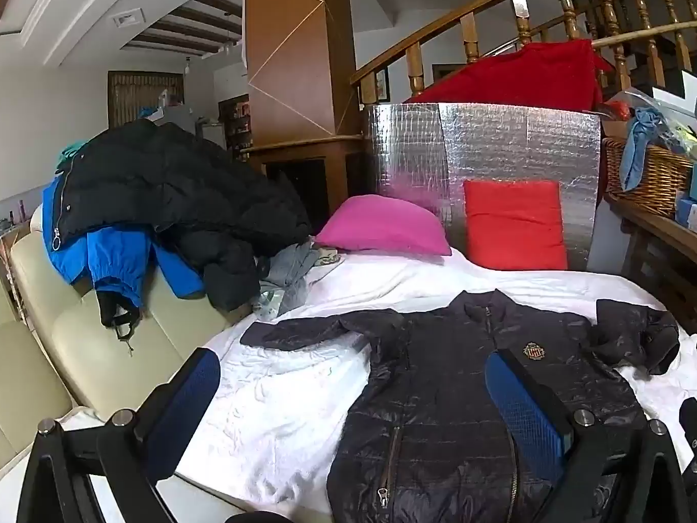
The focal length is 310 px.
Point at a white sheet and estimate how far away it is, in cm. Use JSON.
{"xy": [265, 440], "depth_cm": 44.1}
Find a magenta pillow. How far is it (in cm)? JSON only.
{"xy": [367, 221], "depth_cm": 95.4}
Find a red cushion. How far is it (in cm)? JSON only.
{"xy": [511, 219], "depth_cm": 109.0}
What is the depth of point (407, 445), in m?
0.377
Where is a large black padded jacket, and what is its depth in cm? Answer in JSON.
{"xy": [429, 484], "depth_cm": 31.6}
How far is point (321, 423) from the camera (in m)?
0.474
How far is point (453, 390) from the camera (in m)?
0.477
